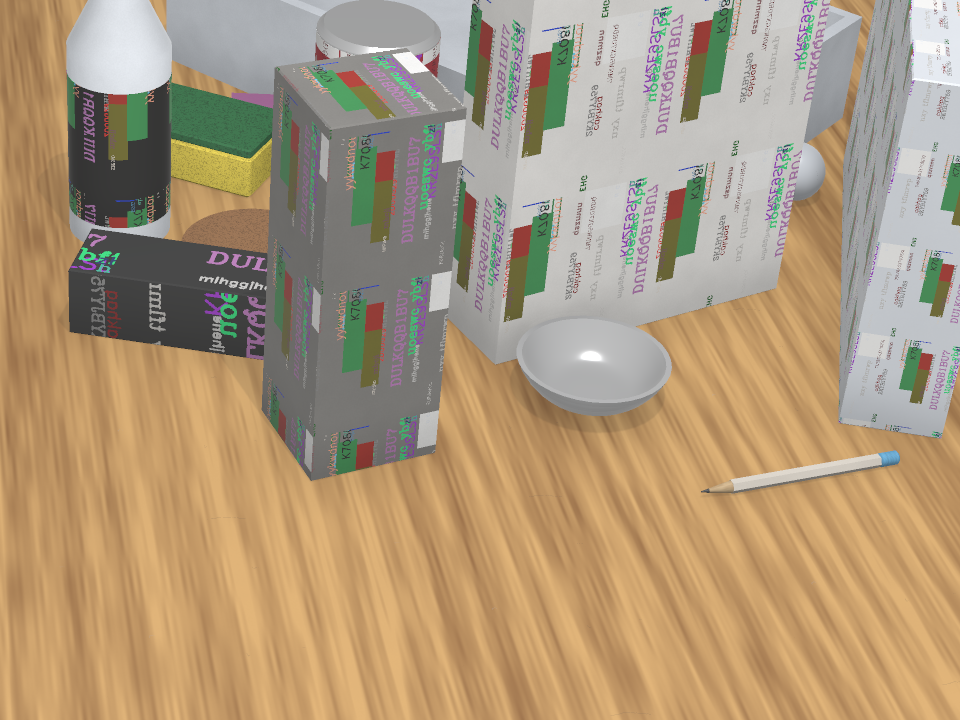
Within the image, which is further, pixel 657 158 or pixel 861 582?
pixel 657 158

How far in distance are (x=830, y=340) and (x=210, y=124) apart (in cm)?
39.8

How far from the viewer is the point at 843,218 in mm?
1386

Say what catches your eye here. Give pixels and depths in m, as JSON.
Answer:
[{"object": "pencil", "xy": [806, 473], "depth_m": 1.157}, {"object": "box", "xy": [359, 258], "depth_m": 1.061}]

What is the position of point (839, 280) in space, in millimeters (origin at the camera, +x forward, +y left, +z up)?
(1335, -216, 48)

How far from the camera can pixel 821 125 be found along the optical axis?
4.884 ft

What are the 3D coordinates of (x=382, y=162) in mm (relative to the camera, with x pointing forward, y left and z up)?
(1037, 45, 92)

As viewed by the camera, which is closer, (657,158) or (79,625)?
(79,625)

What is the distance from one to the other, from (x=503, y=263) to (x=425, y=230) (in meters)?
0.128

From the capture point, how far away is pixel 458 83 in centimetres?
135.8

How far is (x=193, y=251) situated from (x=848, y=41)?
0.495 metres

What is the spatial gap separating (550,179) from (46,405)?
289mm

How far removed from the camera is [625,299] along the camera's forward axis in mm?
1255

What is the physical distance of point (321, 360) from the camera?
42.71 inches

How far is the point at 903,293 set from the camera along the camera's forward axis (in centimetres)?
115.9

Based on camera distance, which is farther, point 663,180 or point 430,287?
point 663,180

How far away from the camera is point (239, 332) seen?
3.946 ft

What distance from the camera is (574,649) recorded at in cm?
103.6
